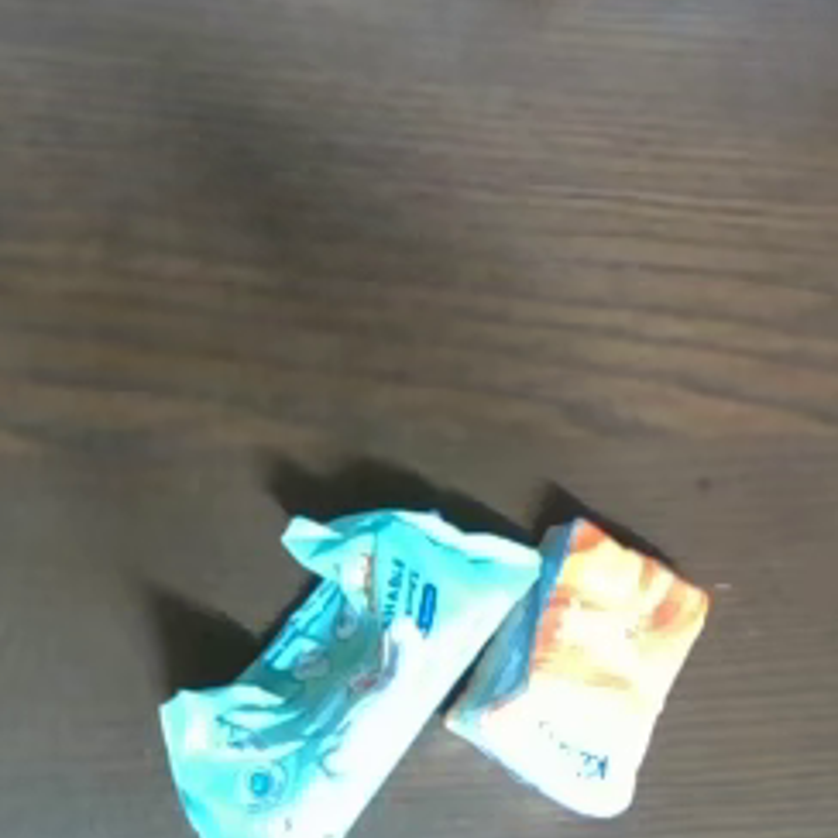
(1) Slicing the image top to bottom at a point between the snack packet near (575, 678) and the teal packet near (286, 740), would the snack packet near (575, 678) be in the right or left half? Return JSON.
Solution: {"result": "right"}
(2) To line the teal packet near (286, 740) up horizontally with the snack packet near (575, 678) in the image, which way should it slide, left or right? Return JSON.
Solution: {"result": "right"}
